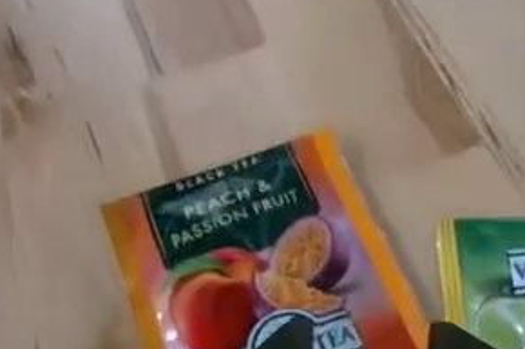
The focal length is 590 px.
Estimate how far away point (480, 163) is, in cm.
16.2
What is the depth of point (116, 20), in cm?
20.1
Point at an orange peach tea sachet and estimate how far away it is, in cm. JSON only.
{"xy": [248, 243], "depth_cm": 15.0}
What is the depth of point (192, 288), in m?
0.146
